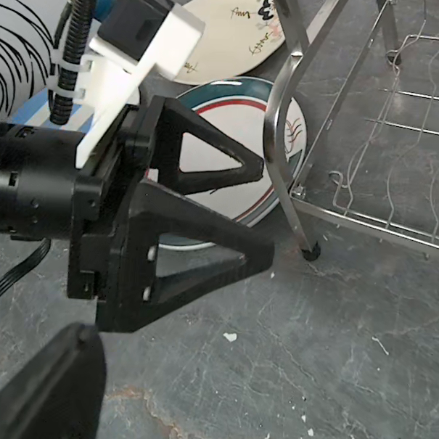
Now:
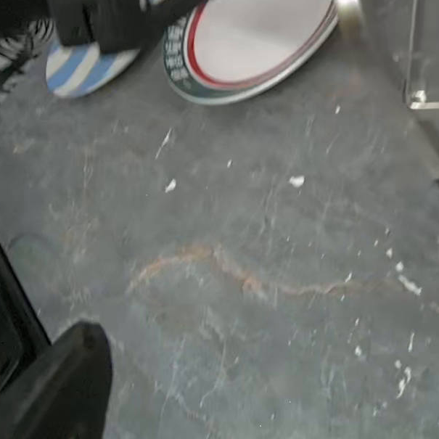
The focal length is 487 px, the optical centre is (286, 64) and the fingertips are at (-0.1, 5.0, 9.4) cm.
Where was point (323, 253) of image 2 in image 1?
[247, 411]
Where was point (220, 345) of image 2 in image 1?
out of view
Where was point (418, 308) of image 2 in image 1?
out of view
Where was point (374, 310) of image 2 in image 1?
out of view
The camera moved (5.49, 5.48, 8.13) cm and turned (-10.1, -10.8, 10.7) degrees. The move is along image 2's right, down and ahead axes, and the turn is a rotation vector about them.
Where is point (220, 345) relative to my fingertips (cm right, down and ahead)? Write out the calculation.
In image 1: out of view, so can't triangulate
Estimated depth: about 29.2 cm
Right of the camera: about -3.9 cm
Down from the camera: about 15.8 cm
From the fingertips = (right, down, depth) - fingertips = (-3.9, 15.8, 29.2) - (-0.1, 5.0, 9.4) = (-3.8, 10.8, 19.8) cm
Between the fingers? no
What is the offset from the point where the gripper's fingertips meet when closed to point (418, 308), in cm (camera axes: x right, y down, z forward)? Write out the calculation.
In image 1: out of view, so can't triangulate
Estimated depth: about 24.7 cm
Right of the camera: about 6.7 cm
Down from the camera: about 11.6 cm
From the fingertips = (right, down, depth) - fingertips = (6.7, 11.6, 24.7) - (-0.1, 5.0, 9.4) = (6.8, 6.6, 15.3) cm
Between the fingers? no
